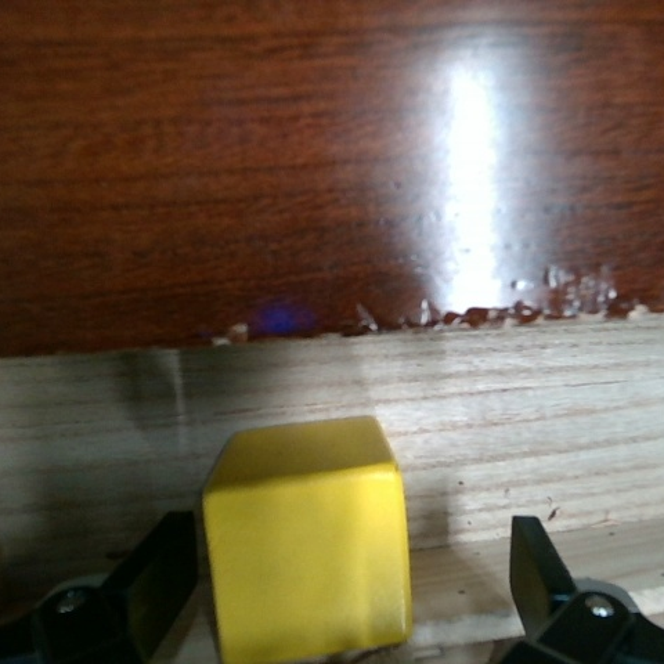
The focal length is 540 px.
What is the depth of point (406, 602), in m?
0.136
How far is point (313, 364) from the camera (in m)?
0.176
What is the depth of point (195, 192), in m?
0.085
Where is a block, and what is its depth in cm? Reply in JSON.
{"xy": [302, 498], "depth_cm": 12.9}
